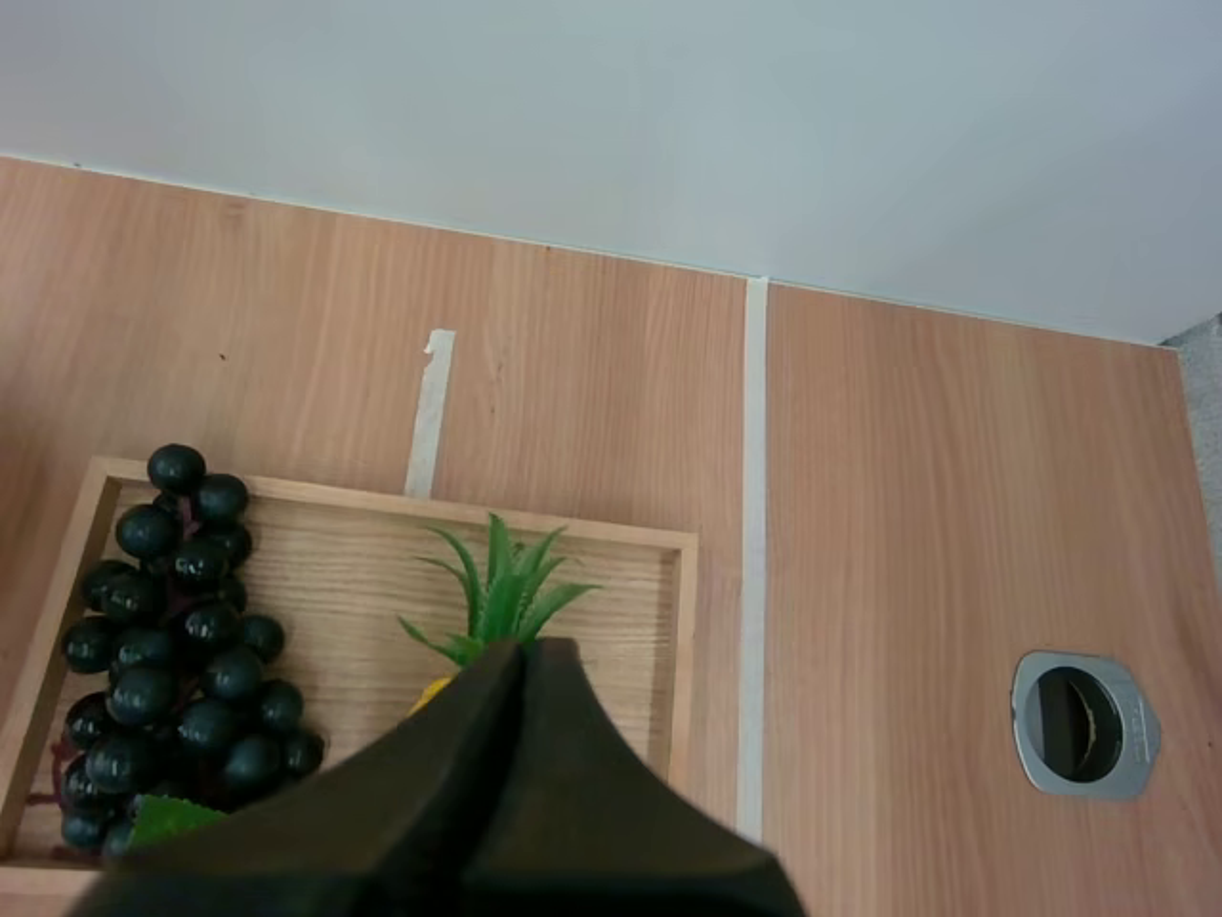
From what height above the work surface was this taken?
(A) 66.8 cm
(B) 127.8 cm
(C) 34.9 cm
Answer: (C) 34.9 cm
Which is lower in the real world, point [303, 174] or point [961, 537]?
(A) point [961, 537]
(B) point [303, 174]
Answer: (A) point [961, 537]
